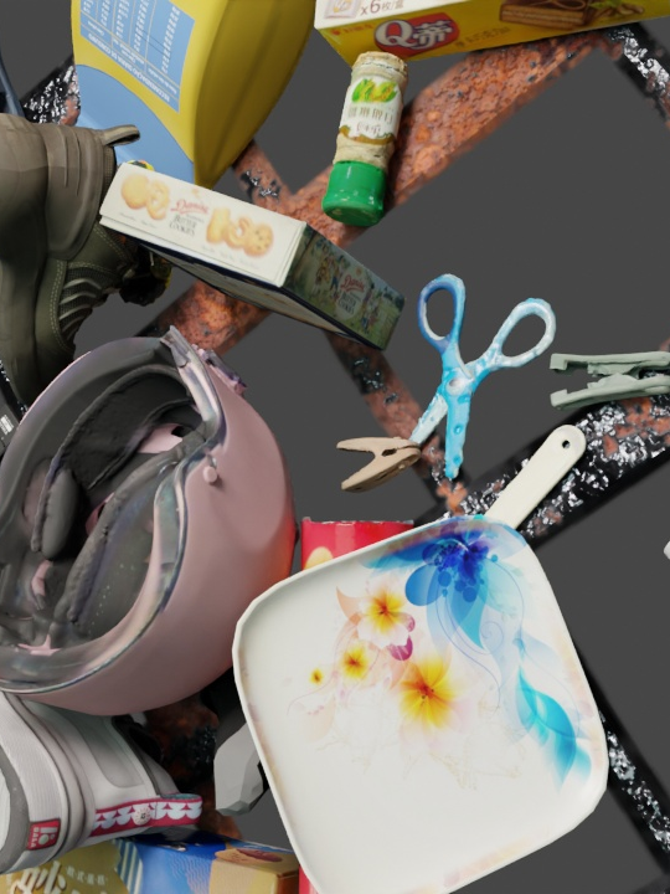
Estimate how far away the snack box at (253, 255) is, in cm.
71.9
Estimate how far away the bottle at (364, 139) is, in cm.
76.4
